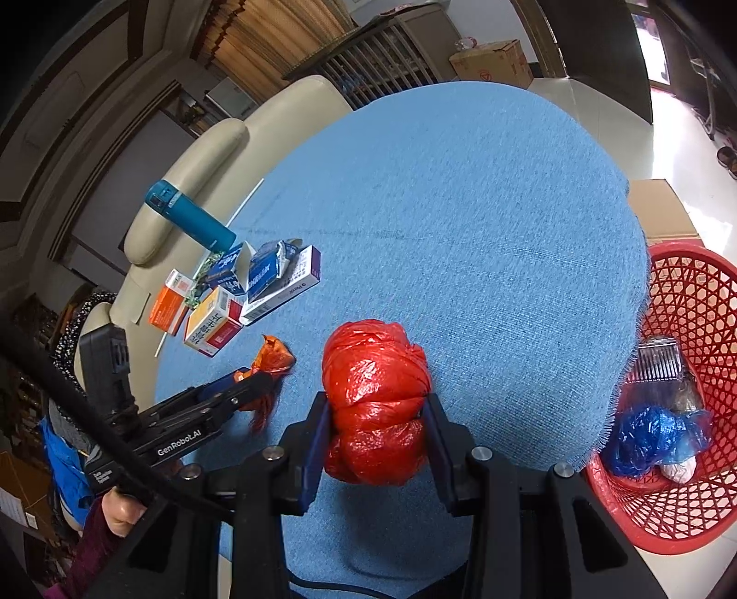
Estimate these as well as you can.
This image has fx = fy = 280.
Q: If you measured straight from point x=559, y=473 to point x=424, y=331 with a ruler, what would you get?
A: ~12.9 centimetres
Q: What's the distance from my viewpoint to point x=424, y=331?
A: ~18.1 centimetres
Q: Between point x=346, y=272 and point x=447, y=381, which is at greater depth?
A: Point x=346, y=272
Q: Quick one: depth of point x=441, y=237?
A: ~21.1 centimetres
